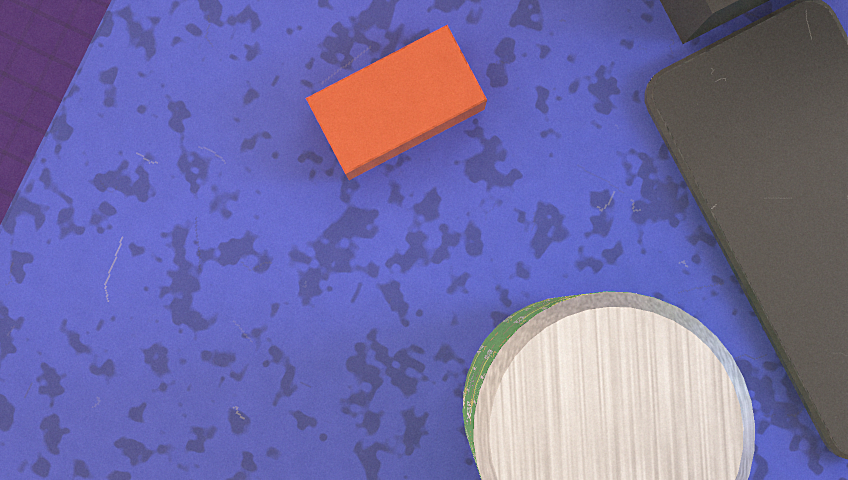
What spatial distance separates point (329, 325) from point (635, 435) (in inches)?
5.63

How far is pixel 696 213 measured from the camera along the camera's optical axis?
473 mm

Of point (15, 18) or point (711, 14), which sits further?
point (15, 18)

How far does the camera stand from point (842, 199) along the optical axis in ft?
1.53

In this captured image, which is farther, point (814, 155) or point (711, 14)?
point (814, 155)

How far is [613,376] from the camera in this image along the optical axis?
0.36 metres

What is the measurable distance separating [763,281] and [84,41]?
1055 mm

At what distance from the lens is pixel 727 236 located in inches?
18.30

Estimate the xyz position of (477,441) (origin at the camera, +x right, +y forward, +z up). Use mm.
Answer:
(14, 363, -53)

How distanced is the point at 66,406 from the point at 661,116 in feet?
0.73

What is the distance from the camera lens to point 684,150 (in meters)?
0.47

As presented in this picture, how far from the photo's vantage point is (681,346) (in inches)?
14.23

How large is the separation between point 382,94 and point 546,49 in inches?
2.48

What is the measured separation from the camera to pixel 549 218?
18.64 inches

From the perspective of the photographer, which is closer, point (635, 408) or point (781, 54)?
point (635, 408)

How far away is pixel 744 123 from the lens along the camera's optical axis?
467 millimetres

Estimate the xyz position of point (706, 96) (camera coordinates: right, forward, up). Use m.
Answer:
(0.095, 0.467, 0.048)
